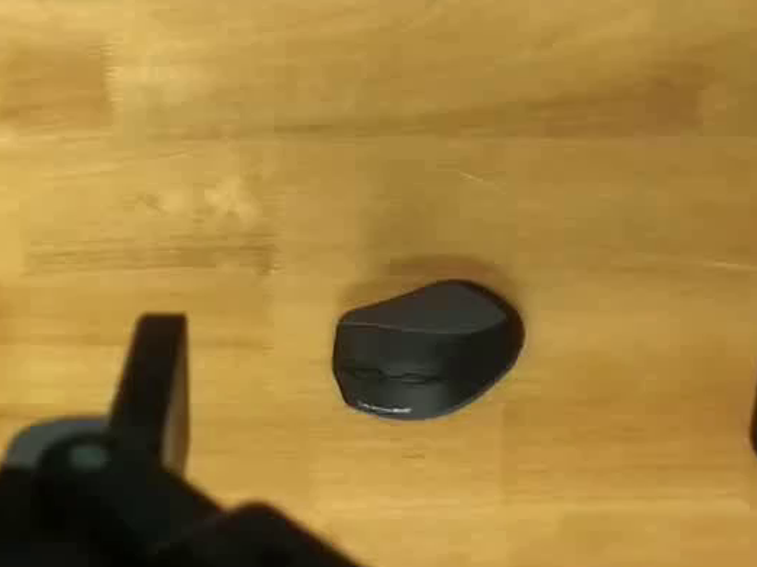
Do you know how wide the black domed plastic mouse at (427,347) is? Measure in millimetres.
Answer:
66 millimetres
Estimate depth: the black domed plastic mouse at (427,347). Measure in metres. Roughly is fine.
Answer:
0.55 metres
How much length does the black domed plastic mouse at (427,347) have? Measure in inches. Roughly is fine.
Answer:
4 inches
